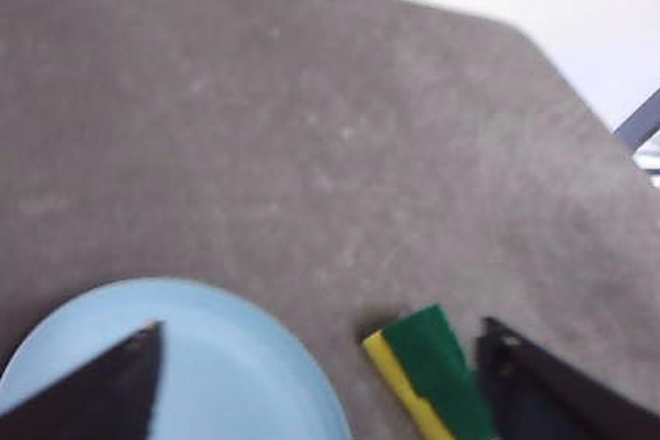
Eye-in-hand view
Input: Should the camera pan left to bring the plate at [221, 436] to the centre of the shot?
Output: Yes.
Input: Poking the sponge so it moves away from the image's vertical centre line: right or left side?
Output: Left.
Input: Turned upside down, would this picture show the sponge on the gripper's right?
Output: No.
